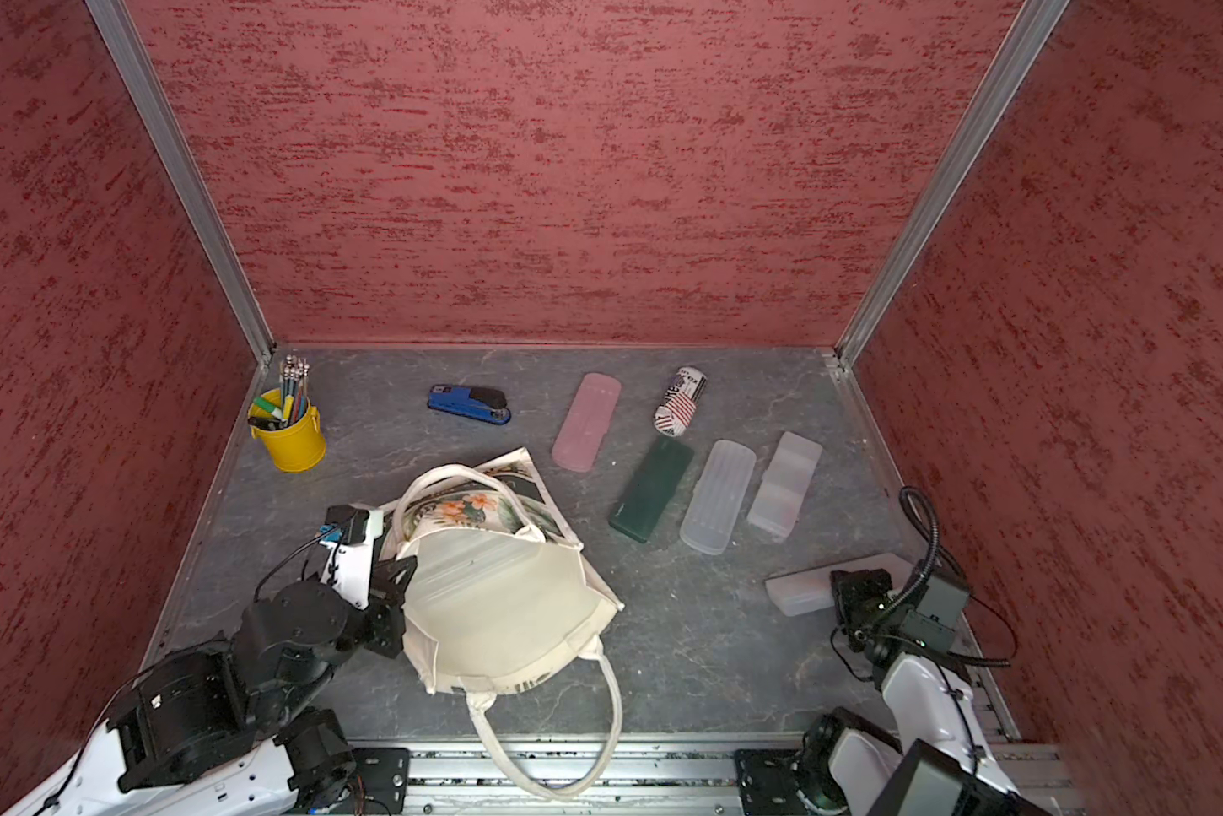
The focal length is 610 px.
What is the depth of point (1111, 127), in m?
0.709
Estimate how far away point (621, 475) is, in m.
1.047
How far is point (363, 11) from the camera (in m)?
0.786
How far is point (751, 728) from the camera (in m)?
0.803
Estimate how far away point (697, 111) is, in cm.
88.9
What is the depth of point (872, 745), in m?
0.622
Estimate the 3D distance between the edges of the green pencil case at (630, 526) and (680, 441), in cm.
18.4
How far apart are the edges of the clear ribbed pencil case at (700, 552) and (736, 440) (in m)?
0.221
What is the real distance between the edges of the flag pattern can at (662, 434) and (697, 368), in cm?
15.8
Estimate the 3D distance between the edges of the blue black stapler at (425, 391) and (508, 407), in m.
0.158
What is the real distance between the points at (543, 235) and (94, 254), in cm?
64.8
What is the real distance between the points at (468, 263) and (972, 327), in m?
0.814
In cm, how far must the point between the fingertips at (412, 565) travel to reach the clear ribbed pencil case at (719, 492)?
56.6
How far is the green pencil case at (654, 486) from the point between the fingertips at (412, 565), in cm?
49.9
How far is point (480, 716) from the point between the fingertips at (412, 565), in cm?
20.0
